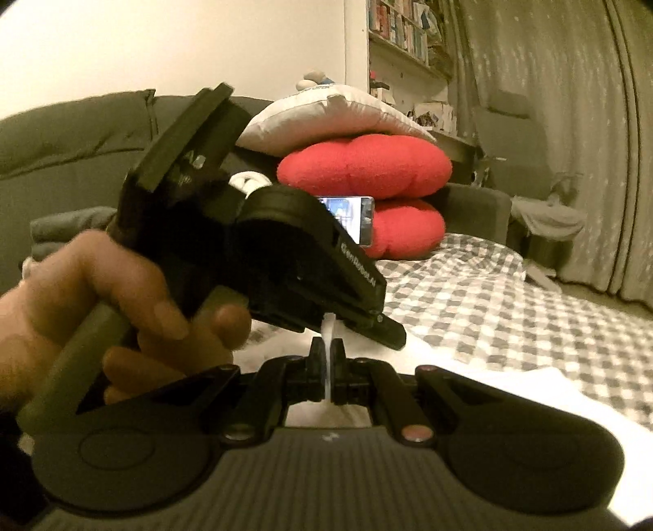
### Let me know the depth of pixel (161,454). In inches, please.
1.7 inches

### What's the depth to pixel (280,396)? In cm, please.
7.5 centimeters

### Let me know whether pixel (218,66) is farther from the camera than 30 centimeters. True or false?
True

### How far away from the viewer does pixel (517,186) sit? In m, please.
1.353 meters

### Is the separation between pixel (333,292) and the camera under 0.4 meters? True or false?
True

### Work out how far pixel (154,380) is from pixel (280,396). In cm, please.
5.9 centimeters

